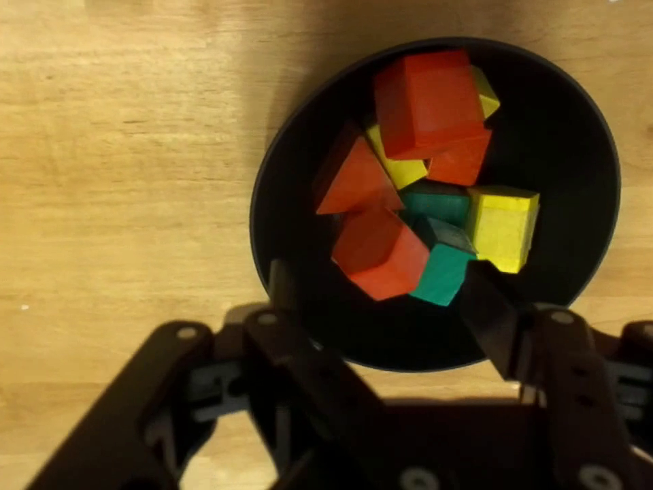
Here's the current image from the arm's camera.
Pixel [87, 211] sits 29.6cm from the camera.
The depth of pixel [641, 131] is 28.8cm.
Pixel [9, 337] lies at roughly 33.7cm from the camera.
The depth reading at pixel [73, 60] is 25.7cm.
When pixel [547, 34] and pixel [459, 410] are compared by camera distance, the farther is pixel [547, 34].
